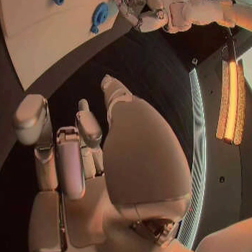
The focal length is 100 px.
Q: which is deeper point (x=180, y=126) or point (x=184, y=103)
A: point (x=184, y=103)
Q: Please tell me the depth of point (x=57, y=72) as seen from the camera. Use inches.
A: 8.5 inches
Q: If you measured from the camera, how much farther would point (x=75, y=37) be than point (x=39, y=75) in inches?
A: 1.5 inches
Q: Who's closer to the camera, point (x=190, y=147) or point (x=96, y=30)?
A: point (x=96, y=30)
